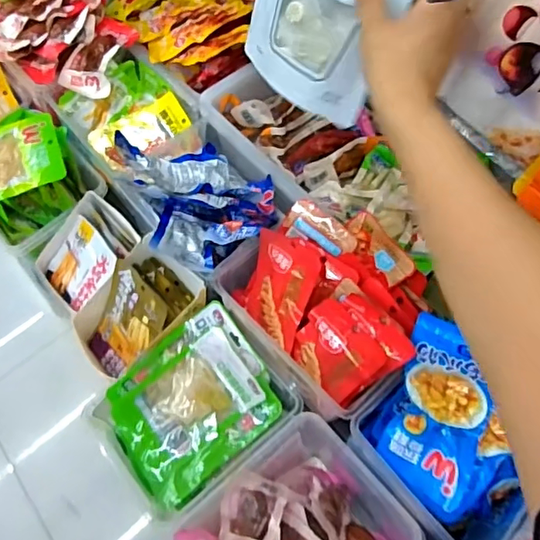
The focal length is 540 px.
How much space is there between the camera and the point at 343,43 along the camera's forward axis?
467 millimetres

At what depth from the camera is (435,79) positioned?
0.385 meters

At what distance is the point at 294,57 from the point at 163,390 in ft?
1.282

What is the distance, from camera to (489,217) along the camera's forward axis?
30.8cm

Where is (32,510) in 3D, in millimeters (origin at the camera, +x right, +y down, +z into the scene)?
(-321, 315, 743)

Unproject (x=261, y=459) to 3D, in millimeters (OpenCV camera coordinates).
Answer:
(-14, 194, 605)

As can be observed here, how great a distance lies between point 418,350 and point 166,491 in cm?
30.8

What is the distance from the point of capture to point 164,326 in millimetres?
629

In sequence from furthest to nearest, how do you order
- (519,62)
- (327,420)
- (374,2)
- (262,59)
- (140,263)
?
(140,263), (327,420), (262,59), (519,62), (374,2)

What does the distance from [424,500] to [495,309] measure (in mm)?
311

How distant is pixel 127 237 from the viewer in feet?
2.132

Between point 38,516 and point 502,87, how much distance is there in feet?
2.467

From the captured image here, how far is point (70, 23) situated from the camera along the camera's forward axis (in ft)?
2.193

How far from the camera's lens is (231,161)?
0.703m

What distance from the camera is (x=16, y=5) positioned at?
71.6cm

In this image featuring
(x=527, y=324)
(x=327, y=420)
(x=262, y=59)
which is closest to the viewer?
(x=527, y=324)

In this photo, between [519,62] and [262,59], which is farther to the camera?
[262,59]

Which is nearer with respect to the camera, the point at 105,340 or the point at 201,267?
the point at 201,267

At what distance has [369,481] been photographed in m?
0.591

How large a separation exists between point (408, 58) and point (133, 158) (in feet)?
1.139

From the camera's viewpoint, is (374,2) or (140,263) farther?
(140,263)

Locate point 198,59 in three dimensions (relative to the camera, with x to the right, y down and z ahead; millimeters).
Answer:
(-99, -290, 694)

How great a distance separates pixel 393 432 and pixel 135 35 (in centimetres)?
58.5
